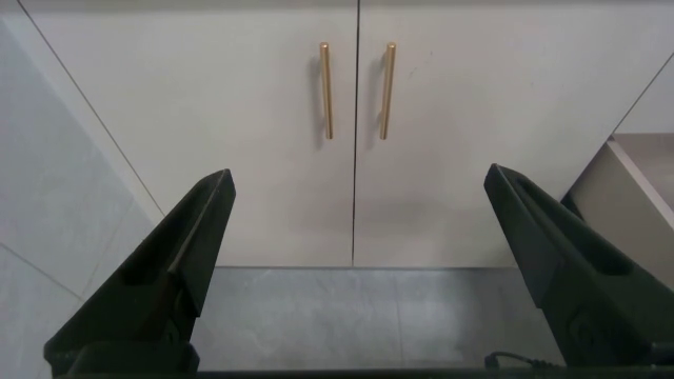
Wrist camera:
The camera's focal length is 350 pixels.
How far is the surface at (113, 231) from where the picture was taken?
58.8 cm
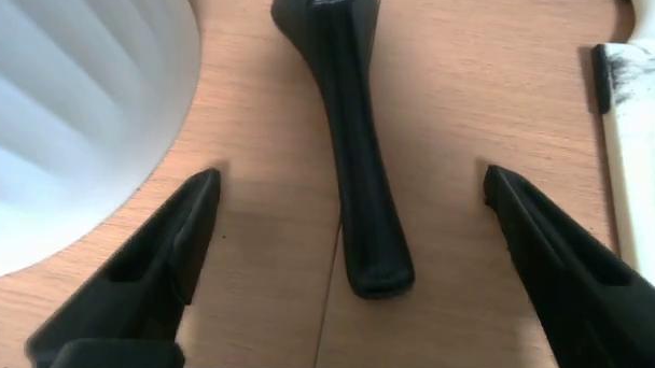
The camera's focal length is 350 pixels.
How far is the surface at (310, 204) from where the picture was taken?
14.0 cm
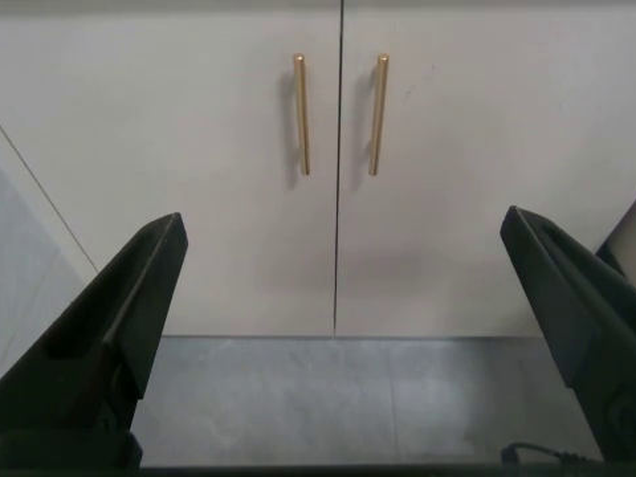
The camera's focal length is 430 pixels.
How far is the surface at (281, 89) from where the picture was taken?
42.9 cm
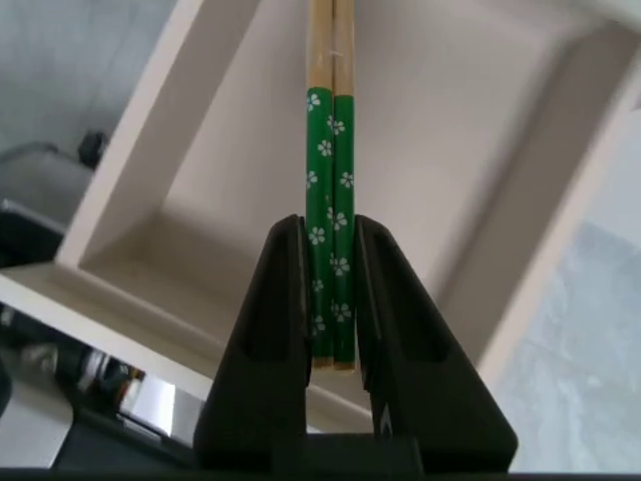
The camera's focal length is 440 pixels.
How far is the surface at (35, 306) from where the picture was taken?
28.4 cm
